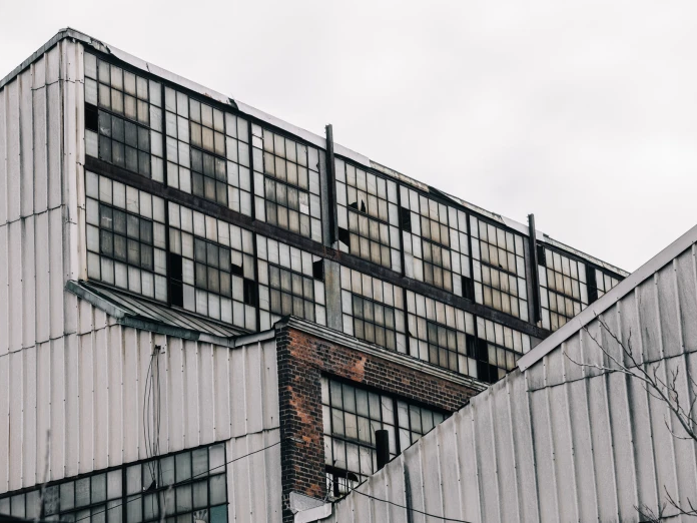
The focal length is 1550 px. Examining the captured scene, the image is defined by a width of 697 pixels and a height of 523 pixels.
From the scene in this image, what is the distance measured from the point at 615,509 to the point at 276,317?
17.1 metres

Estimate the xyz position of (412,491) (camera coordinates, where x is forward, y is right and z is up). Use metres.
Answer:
(28.38, 1.17, -4.22)

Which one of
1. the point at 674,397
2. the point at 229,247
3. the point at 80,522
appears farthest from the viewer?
the point at 229,247

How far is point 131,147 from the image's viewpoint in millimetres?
39436

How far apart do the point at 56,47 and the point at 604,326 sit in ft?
58.8

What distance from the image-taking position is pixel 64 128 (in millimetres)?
37920

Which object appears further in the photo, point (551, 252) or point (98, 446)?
point (551, 252)

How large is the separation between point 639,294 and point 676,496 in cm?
358

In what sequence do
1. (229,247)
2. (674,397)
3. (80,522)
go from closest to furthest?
(674,397) < (80,522) < (229,247)

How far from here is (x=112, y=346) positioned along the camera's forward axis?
1374 inches

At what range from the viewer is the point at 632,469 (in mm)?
26138

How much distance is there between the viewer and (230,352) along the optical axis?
33.1m

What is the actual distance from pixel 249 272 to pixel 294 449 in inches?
405

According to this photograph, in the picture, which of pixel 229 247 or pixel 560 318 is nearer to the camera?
pixel 229 247

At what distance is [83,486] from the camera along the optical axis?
113 feet

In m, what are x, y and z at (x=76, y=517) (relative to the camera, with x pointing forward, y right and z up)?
(34.13, -5.98, -5.63)

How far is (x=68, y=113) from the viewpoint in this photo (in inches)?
1495

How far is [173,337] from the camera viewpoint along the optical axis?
3392 cm

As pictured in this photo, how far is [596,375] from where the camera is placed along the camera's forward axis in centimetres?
2692

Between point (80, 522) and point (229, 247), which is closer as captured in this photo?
point (80, 522)

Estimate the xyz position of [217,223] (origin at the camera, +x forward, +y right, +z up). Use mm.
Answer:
(41133, -3470, 997)

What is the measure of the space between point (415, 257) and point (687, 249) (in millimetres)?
20965

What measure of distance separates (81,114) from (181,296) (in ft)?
16.9
